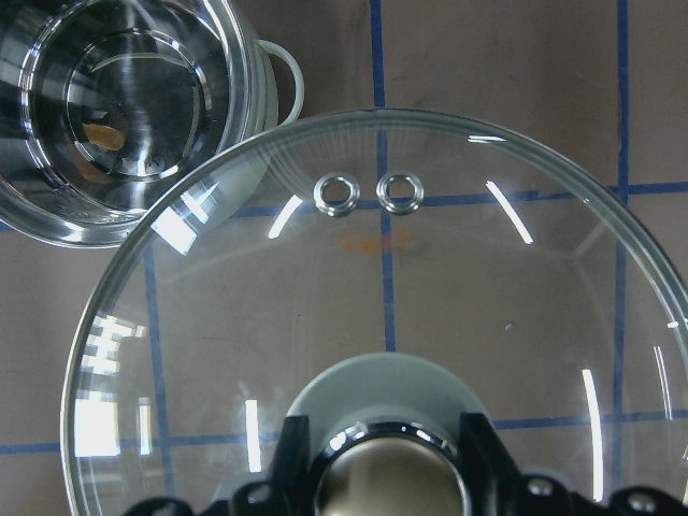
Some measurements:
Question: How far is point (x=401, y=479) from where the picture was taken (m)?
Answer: The depth is 0.132 metres.

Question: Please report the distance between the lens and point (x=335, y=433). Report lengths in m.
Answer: Around 0.143 metres.

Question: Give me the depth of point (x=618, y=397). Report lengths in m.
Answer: The camera is 0.457 metres from point (x=618, y=397).

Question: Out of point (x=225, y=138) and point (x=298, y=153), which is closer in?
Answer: Closer: point (x=298, y=153)

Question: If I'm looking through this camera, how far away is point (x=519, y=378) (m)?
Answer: I'd say 0.499 metres.

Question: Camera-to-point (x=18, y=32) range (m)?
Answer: Depth: 0.404 metres.

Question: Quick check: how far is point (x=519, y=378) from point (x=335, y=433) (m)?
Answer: Somewhere around 0.403 metres.

